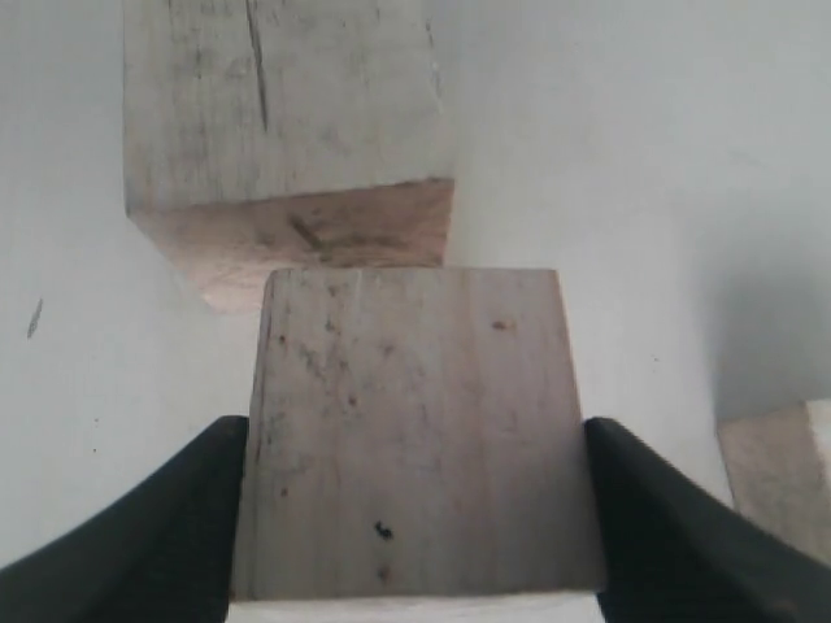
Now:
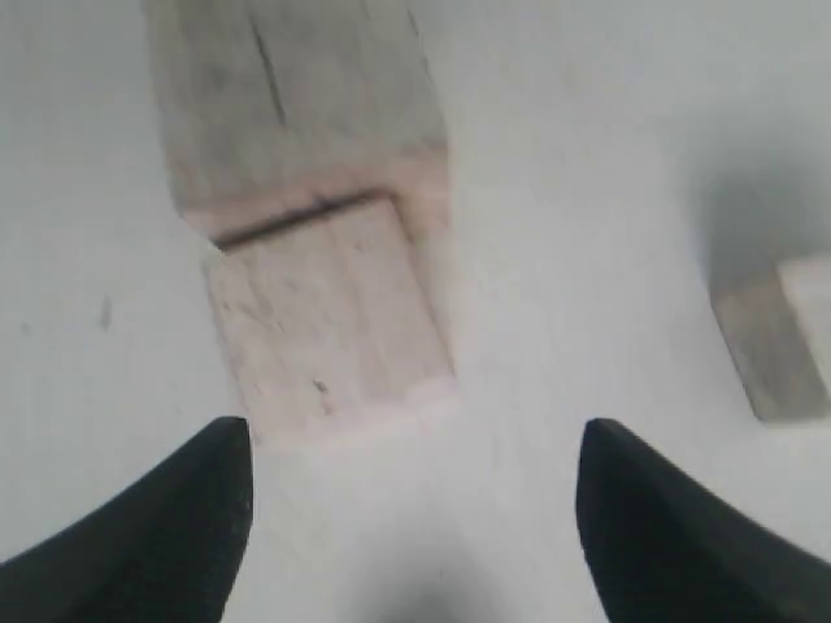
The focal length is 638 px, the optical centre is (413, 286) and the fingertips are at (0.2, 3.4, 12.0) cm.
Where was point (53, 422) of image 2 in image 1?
out of view
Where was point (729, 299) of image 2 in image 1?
[739, 430]
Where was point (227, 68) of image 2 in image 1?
[210, 50]
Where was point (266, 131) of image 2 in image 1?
[246, 135]
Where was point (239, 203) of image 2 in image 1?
[203, 214]
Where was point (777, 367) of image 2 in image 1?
[790, 523]
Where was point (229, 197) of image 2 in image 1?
[192, 206]
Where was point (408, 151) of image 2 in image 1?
[409, 187]
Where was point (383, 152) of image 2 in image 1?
[379, 181]
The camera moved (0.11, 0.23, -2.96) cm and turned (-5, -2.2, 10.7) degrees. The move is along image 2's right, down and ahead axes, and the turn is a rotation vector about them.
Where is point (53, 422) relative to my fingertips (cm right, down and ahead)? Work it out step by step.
In image 1: out of view, so can't triangulate
Depth by eye ≈ 23.9 cm
Right of the camera ≈ -13.3 cm
Down from the camera ≈ 5.0 cm
From the fingertips = (right, down, depth) - fingertips = (-13.3, 5.0, 23.9) - (0.2, 3.4, 12.0) = (-13.5, 1.6, 11.9) cm
Between the fingers? no
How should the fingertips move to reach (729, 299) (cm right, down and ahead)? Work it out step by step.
In image 1: (739, 430)
Lens distortion: small
With the camera's turn undone = (739, 430) rotated by (5, 2.2, -10.7) degrees = (783, 310)
Parallax in x = 783 - 729 = 54 px
Pixels from centre = 783 - 413 = 370 px
Depth = (focal length · move right - pixels from centre · move ahead) / parallax = (638 · 0.11 - 370 · (-2.96)) / 54 = (70.18 - (-1095.2)) / 54 = 1165.38 / 54 = 21.6 cm
Right of the camera ≈ 10.6 cm
Down from the camera ≈ 0.4 cm
From the fingertips = (right, down, depth) - fingertips = (10.6, 0.4, 21.6) - (0.2, 3.4, 12.0) = (10.4, -3.0, 9.6) cm
Between the fingers? no
